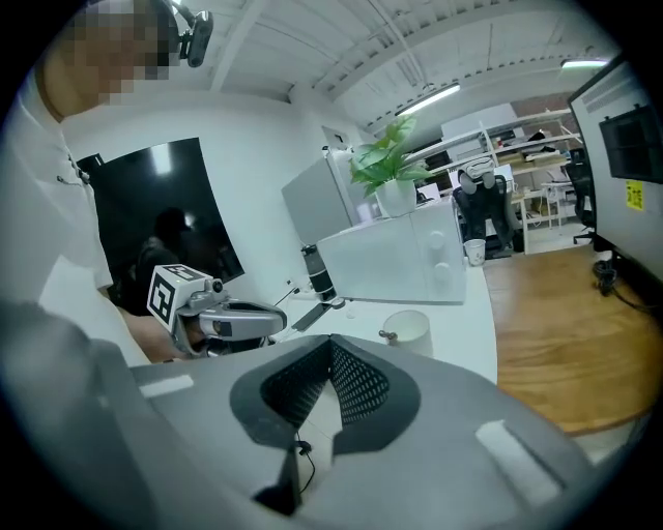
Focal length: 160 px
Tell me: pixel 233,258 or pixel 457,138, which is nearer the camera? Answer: Pixel 233,258
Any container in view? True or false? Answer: True
